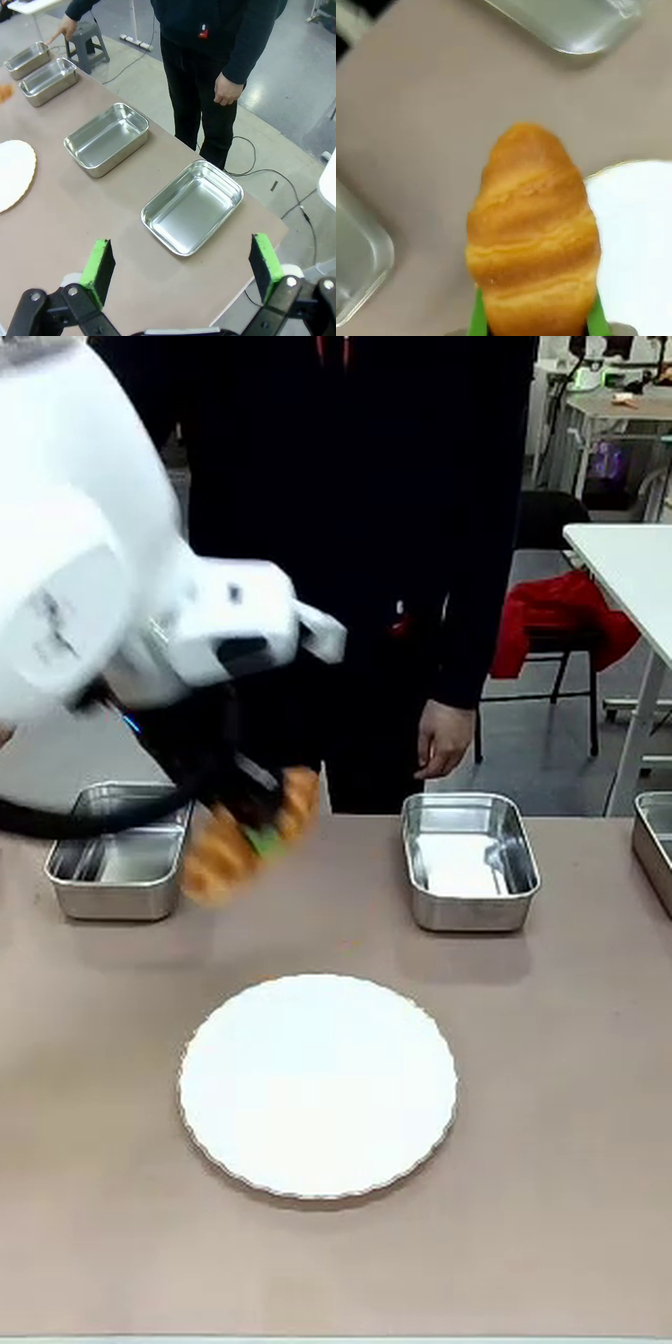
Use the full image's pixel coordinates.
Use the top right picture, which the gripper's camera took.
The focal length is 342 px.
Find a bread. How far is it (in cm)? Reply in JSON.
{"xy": [534, 234], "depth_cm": 11.4}
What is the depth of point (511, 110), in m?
0.326
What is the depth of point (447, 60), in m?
0.327
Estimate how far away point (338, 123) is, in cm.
33.8
